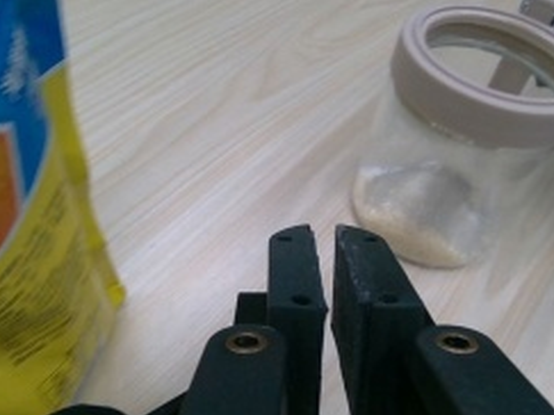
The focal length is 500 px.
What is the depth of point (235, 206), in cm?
25.7
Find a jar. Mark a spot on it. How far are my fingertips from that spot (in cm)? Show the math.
Where the fingertips would meet: pixel (333, 278), depth ~ 11.2 cm
Jar: pixel (461, 144), depth ~ 19.2 cm
Forward = object depth - fingertip depth = 19.2 - 11.2 = 8.0 cm
Right of the fingertips ~ 5.7 cm
Down from the fingertips ~ -5.1 cm
Distance = sqrt(forward**2 + right**2 + down**2) = sqrt(8.0**2 + 5.7**2 + (-5.1)**2) = 11.1 cm
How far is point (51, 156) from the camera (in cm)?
11.8
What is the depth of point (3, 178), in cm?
10.2
